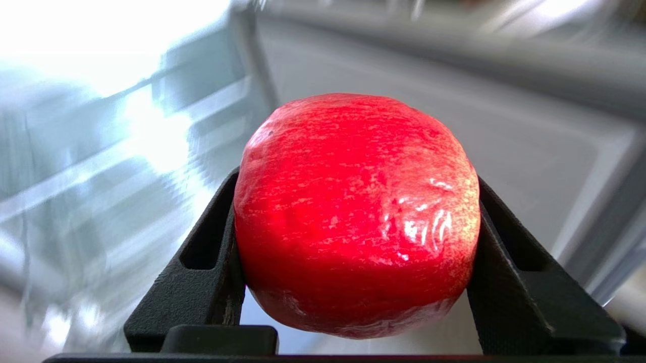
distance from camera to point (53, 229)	0.567m.
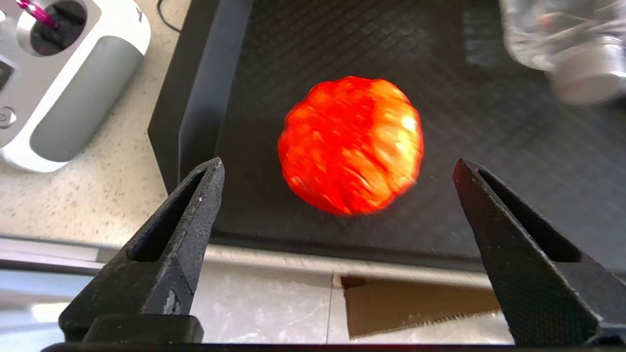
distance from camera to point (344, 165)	0.161m.
